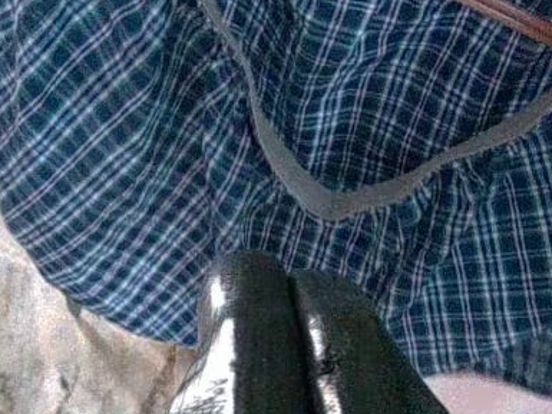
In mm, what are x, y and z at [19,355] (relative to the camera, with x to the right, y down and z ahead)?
(-369, 214, 799)

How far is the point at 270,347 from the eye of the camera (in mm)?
68

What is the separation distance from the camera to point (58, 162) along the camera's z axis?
305 millimetres

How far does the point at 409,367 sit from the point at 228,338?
0.072ft

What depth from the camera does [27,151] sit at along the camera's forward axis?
0.307 metres

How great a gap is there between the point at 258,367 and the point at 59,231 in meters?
0.291

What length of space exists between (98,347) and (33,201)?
575mm

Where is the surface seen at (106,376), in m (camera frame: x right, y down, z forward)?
(-0.246, 0.246, 0.815)

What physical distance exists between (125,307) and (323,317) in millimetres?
300

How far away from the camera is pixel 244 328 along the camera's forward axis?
0.070m

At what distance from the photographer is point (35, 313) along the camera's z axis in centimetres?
85.1

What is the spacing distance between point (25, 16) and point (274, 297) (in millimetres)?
255

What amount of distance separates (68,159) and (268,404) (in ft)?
0.889

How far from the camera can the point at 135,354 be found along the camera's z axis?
0.850 metres

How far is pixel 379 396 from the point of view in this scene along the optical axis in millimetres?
62

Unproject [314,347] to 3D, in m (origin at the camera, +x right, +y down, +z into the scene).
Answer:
(0.005, 0.017, 0.069)

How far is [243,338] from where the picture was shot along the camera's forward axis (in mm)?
68

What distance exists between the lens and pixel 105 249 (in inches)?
13.01
